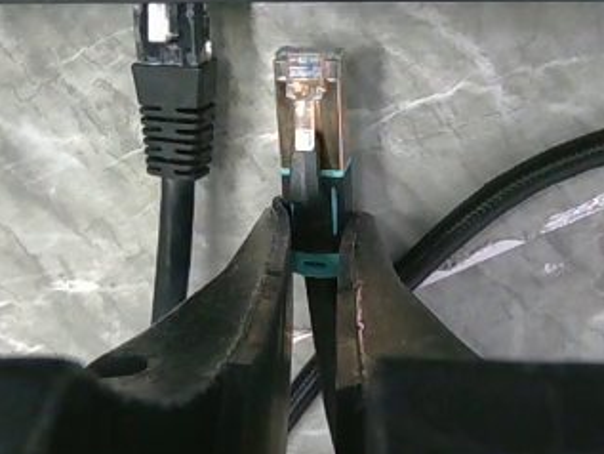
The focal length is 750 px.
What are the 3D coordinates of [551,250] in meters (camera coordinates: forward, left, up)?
(0.146, -0.049, -0.005)

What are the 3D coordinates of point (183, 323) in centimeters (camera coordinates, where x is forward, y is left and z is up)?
(9.1, 1.4, -1.1)

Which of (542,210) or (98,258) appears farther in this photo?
(98,258)

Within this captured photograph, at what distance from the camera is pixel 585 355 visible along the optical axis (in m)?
0.153

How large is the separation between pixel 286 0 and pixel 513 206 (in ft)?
0.197

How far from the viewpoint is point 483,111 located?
138 mm

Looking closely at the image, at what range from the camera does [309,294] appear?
0.371ft

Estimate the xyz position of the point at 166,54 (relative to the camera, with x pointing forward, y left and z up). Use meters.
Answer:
(0.131, 0.024, 0.030)

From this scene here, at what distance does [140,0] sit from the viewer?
0.119m

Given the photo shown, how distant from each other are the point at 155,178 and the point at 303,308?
0.206 ft

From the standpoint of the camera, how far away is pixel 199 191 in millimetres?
158

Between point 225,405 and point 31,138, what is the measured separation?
0.395 ft

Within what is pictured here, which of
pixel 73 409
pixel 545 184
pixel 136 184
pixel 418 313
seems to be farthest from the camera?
pixel 136 184

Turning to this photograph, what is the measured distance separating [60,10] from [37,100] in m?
0.020

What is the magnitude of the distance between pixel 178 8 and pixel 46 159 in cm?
5.4

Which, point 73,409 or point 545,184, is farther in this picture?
point 545,184

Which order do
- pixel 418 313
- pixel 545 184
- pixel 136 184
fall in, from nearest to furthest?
pixel 418 313
pixel 545 184
pixel 136 184

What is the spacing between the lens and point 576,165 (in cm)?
13.5

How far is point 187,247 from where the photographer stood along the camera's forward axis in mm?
148

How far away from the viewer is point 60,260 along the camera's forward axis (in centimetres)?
17.3

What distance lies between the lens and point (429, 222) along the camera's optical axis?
0.149 meters

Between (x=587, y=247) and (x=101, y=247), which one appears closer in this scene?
(x=587, y=247)

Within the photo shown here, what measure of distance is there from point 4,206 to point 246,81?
0.065 metres
